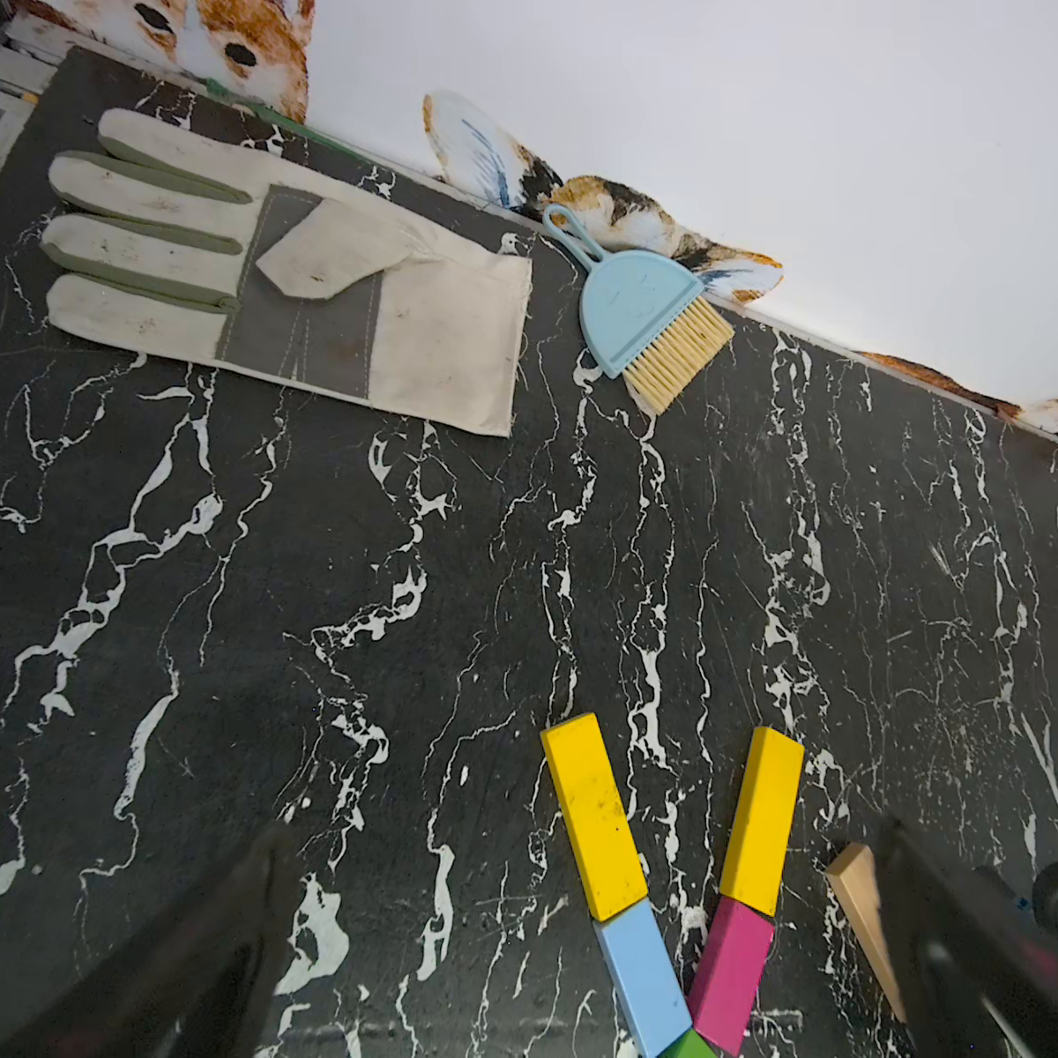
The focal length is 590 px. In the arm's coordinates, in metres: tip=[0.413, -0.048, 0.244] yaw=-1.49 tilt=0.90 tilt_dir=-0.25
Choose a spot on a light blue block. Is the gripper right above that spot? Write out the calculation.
Light blue block: at (629, 938)
Going straight down, the gripper lands at: (411, 789)
Gap right in the picture: about 0.110 m
Gap up in the picture: about -0.066 m
Picture right, in the arm's axes = (cos(yaw), sin(yaw)) = (cos(-1.49), sin(-1.49)) = (0.081, -0.997)
Picture up, in the arm's axes = (-sin(yaw), cos(yaw)) = (0.997, 0.081)
Move = gap right * picture right + gap up * picture up = 0.110 * (0.081, -0.997) + (-0.066) * (0.997, 0.081) = (-0.057, -0.115) m
Goal = tip + move = (0.413, -0.048) + (-0.057, -0.115) = (0.356, -0.163) m
Length of the move = sqrt((-0.057)^2 + (-0.115)^2) = 0.128 m
Lined up (within 0.02 m)? 0.128 >= 0.02, so no
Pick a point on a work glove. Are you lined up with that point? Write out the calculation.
Work glove: at (383, 314)
Going straight down, the gripper lands at: (411, 789)
Gap right in the picture: about -0.044 m
Gap up in the picture: about 0.245 m
Picture right, in the arm's axes = (cos(yaw), sin(yaw)) = (cos(-1.49), sin(-1.49)) = (0.081, -0.997)
Picture up, in the arm's axes = (-sin(yaw), cos(yaw)) = (0.997, 0.081)
Move = gap right * picture right + gap up * picture up = -0.044 * (0.081, -0.997) + 0.245 * (0.997, 0.081) = (0.241, 0.064) m
Goal = tip + move = (0.413, -0.048) + (0.241, 0.064) = (0.654, 0.016) m
Length of the move = sqrt(0.241^2 + 0.064^2) = 0.249 m
Lined up (within 0.02 m)? 0.249 >= 0.02, so no
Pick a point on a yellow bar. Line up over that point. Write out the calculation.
Yellow bar: at (612, 872)
Going straight down, the gripper lands at: (411, 789)
Gap right in the picture: about 0.101 m
Gap up in the picture: about -0.038 m
Picture right, in the arm's axes = (cos(yaw), sin(yaw)) = (cos(-1.49), sin(-1.49)) = (0.081, -0.997)
Picture up, in the arm's axes = (-sin(yaw), cos(yaw)) = (0.997, 0.081)
Move = gap right * picture right + gap up * picture up = 0.101 * (0.081, -0.997) + (-0.038) * (0.997, 0.081) = (-0.030, -0.104) m
Goal = tip + move = (0.413, -0.048) + (-0.030, -0.104) = (0.383, -0.152) m
Length of the move = sqrt((-0.030)^2 + (-0.104)^2) = 0.108 m
Lined up to begin with (within 0.02 m)? 0.108 >= 0.02, so no
